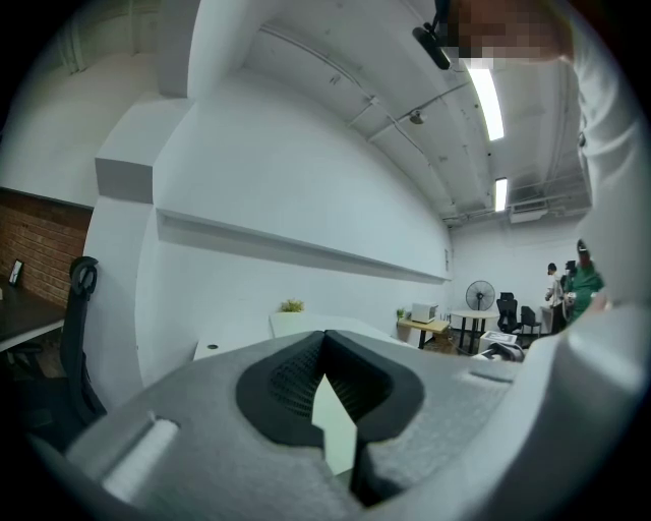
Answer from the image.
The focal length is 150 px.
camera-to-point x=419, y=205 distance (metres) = 2.55
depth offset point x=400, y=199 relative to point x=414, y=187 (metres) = -0.47
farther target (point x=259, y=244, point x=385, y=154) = point x=385, y=154
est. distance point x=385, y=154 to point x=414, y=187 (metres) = 0.97
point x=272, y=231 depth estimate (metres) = 0.93
